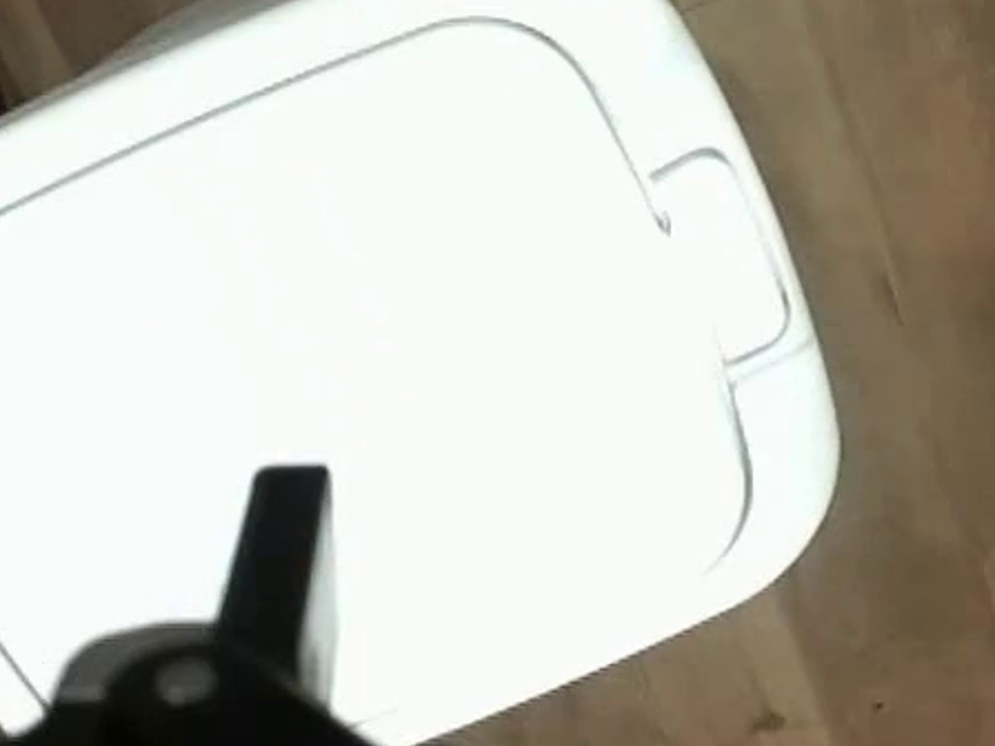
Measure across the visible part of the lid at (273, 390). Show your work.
Physical size ≈ 26.2 cm
Edges: (170, 132), (399, 705)
Size in the image = √((399 − 170)² + (705 − 132)²) = 617 px
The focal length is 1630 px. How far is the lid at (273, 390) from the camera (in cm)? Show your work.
Depth = focal length × physical size ÷ size in the image = 1630 × 26.2 ÷ 617 = 69.2 cm
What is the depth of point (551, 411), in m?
0.662
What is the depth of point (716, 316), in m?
0.661
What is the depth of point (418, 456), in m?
0.663
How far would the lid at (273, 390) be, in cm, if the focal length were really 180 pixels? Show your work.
Depth = focal length × physical size ÷ size in the image = 180 × 26.2 ÷ 617 = 7.6 cm
